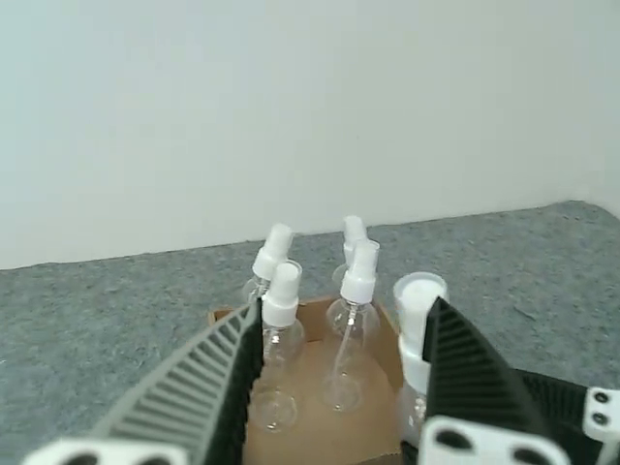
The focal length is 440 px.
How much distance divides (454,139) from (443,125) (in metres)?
0.029

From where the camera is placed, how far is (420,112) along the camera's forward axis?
53.6 cm

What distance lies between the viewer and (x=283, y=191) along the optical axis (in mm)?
545

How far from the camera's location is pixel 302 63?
1.530 feet

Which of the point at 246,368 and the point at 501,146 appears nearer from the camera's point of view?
the point at 246,368

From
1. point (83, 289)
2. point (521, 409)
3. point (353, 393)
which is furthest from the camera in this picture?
point (83, 289)

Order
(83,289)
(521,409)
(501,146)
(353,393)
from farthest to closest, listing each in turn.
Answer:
(501,146), (83,289), (353,393), (521,409)

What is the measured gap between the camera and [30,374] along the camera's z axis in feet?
1.129

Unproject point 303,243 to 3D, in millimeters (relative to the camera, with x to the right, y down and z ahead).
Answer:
(-6, 10, 540)

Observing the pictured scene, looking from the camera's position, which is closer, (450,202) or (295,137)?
(295,137)

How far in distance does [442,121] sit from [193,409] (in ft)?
1.756

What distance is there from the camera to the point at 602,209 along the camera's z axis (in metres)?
0.607

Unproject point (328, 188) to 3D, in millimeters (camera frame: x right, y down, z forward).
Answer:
(26, -60, 560)

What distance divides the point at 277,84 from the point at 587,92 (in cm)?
42.6

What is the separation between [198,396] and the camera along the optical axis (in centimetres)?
8.6

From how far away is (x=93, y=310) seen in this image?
0.408 meters

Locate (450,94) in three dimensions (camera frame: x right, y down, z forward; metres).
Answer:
(0.172, -0.171, 0.534)

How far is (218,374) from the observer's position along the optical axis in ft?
0.302

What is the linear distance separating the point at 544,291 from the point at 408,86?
27.0cm

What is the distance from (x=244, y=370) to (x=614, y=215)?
660mm

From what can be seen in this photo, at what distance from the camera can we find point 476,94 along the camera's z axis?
21.43 inches

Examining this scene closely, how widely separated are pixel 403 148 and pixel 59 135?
0.386 m
